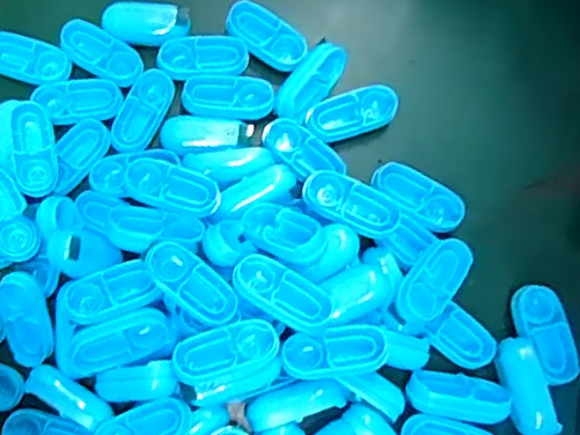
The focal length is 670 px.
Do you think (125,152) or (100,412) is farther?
(125,152)

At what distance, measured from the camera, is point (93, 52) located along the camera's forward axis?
249 millimetres

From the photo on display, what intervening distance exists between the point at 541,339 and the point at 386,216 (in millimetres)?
71

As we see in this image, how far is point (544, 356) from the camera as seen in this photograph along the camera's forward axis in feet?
0.817

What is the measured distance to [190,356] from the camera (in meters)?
0.210

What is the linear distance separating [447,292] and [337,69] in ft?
0.306

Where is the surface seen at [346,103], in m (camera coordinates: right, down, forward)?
(0.020, -0.043, 0.257)

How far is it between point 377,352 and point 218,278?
0.188 ft

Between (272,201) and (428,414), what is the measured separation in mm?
90

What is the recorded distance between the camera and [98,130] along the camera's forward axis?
243mm

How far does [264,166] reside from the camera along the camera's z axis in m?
0.241

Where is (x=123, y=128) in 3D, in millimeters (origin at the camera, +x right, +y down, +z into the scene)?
(-63, -34, 244)

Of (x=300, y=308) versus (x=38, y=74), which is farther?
(x=38, y=74)

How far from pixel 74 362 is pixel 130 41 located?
0.125m

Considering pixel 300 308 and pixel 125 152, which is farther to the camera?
pixel 125 152

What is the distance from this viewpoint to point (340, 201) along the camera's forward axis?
9.31 inches

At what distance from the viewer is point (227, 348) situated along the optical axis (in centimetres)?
21.2

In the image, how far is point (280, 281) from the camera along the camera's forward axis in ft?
0.715

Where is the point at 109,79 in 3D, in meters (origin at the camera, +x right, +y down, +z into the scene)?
(-0.068, -0.053, 0.247)

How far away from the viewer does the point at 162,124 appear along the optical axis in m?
0.247

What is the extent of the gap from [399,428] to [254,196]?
9.4 centimetres
